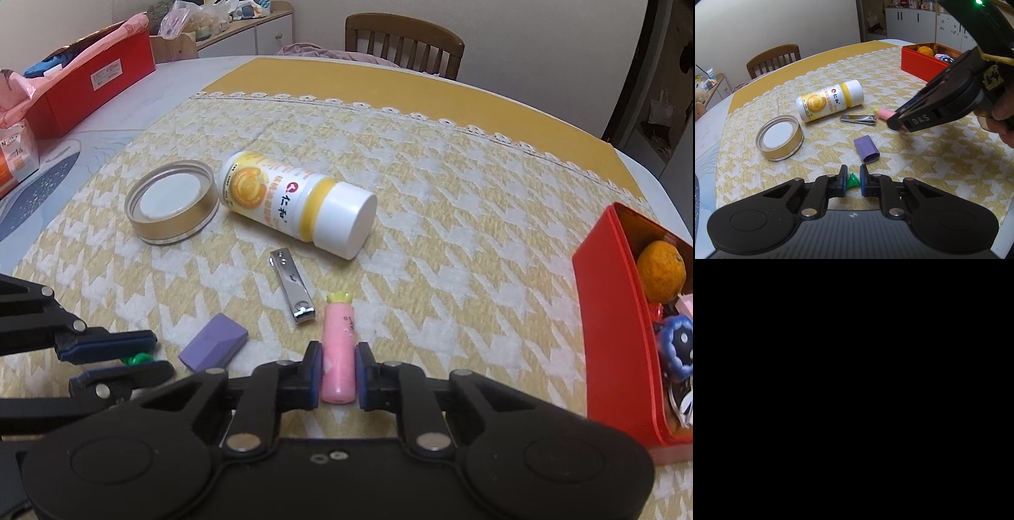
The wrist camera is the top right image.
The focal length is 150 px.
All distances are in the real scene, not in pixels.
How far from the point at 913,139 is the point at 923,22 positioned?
234.4cm

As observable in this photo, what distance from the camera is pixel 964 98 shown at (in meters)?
0.07

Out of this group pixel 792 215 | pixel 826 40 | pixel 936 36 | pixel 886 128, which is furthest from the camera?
pixel 936 36

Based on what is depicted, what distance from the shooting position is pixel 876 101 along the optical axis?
268mm

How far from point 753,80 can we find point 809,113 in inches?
35.76

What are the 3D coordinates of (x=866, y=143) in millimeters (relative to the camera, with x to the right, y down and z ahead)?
(16, 13, 185)

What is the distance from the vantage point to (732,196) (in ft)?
0.51

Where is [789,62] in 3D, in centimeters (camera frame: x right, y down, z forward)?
(-48.4, -53.3, 96.4)

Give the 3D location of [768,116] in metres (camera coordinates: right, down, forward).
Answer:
(-0.179, -0.036, 0.281)

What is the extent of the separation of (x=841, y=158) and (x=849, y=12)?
1442 mm

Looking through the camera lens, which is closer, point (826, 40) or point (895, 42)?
point (895, 42)

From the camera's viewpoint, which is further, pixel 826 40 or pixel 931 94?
pixel 826 40

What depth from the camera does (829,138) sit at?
217mm

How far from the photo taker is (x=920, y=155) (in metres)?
0.18

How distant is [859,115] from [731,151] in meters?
0.26

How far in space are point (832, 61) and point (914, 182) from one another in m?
0.47

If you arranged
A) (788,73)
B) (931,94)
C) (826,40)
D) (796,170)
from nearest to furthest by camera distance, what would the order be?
(931,94)
(796,170)
(788,73)
(826,40)

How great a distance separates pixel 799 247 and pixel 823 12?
1.42 meters

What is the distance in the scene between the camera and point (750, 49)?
797 mm

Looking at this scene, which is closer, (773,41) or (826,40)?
(773,41)

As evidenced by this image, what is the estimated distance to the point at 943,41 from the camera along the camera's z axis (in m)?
1.52

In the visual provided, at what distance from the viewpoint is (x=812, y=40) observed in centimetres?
106.6

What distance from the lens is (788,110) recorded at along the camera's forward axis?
0.28m
